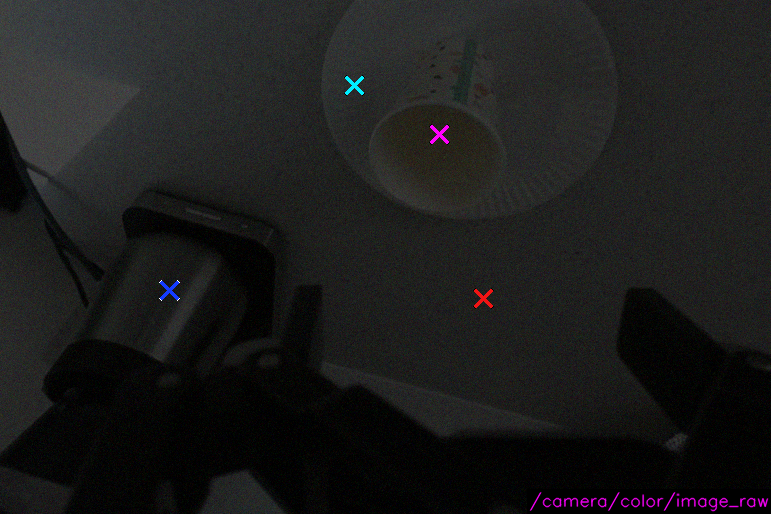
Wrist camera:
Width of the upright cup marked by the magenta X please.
7.8 centimetres
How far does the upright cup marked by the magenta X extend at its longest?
11.7 centimetres
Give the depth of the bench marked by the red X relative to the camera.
57.9 centimetres
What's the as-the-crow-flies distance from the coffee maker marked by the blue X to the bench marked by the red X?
31.4 centimetres
